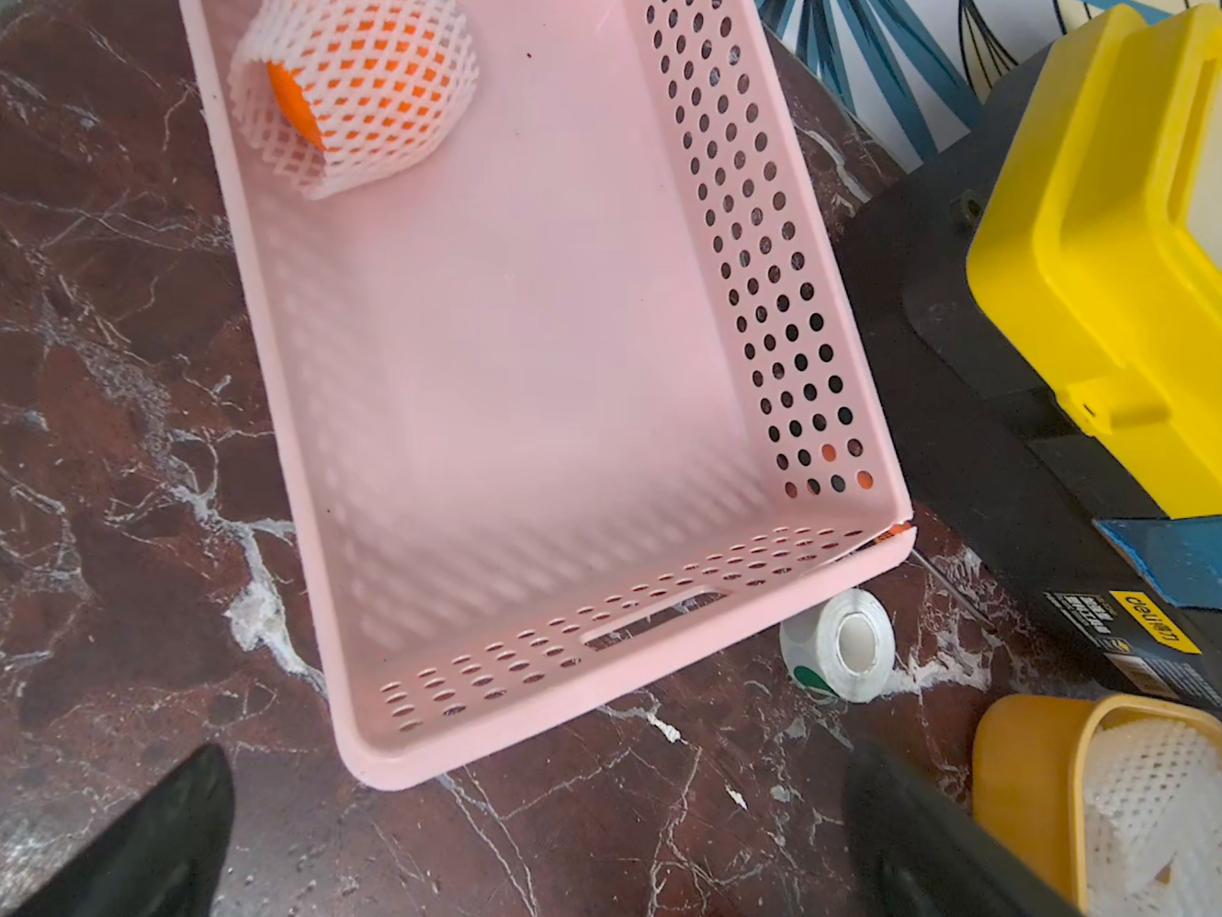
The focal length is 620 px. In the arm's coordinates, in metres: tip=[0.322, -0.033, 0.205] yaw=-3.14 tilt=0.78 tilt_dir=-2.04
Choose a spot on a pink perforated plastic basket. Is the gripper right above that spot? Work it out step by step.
Pink perforated plastic basket: pixel (610, 679)
Spot straight below the gripper: (358, 634)
Gap right in the picture ≈ 0.075 m
Gap up in the picture ≈ -0.010 m
Picture right, in the arm's axes = (cos(yaw), sin(yaw)) = (cos(-3.14), sin(-3.14)) = (-1.000, -0.002)
Picture up, in the arm's axes = (-sin(yaw), cos(yaw)) = (0.002, -1.000)
Move = gap right × picture right + gap up × picture up = 0.075 × (-1.000, -0.002) + (-0.010) × (0.002, -1.000) = (-0.075, 0.010) m
Target = tip + move = (0.322, -0.033) + (-0.075, 0.010) = (0.247, -0.023) m
Distance to move = √((-0.075)² + 0.010²) = 0.076 m
Lined up (within 0.02 m)? 0.076 ≥ 0.02, so no
